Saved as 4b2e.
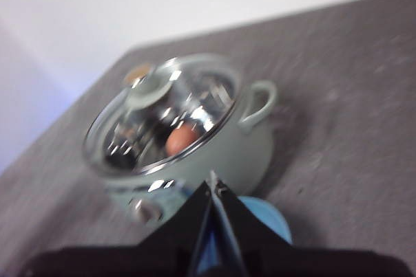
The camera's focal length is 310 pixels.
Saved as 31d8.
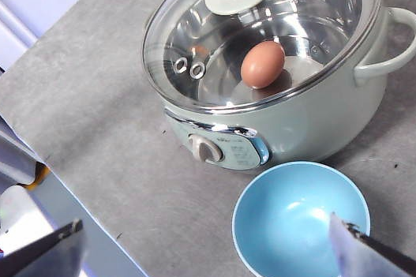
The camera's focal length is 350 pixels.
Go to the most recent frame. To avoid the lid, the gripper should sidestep left.
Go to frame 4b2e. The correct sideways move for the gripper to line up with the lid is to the left.
